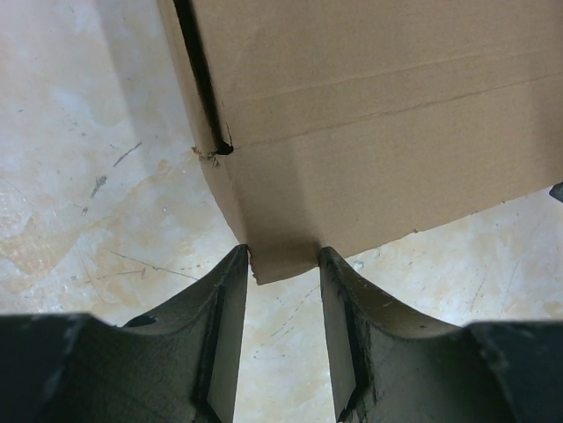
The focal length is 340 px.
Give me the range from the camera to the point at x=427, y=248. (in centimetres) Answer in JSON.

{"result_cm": 27.3}

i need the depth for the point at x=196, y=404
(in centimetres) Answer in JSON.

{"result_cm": 7.0}

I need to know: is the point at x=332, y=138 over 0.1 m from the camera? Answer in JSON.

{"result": true}

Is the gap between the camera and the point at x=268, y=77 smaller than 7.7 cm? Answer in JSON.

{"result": false}

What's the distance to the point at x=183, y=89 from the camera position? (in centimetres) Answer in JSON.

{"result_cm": 17.3}

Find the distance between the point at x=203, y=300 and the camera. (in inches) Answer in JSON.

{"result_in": 3.4}

